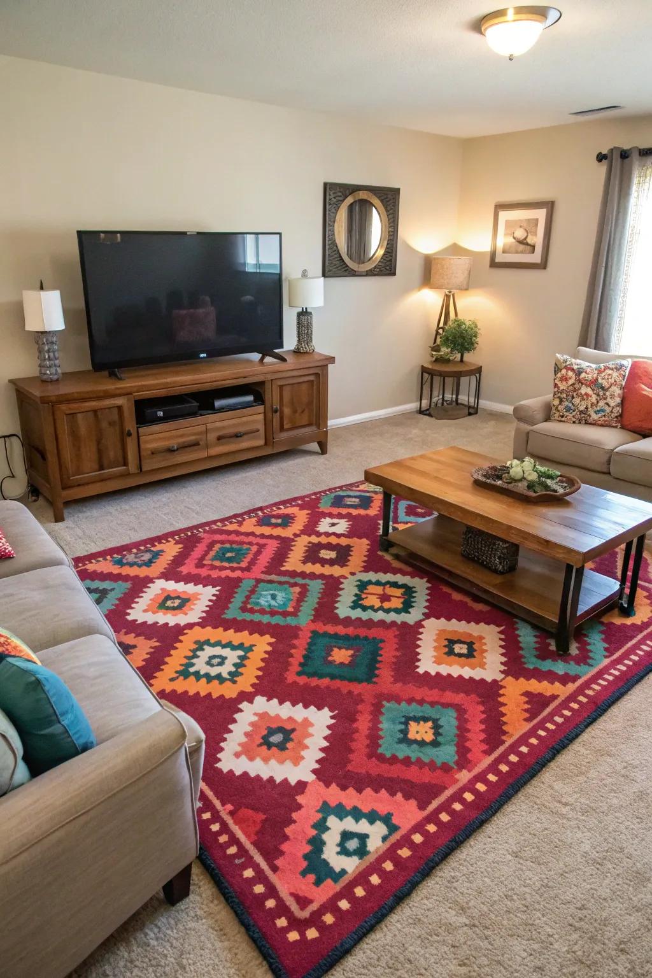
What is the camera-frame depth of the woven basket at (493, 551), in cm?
283.8
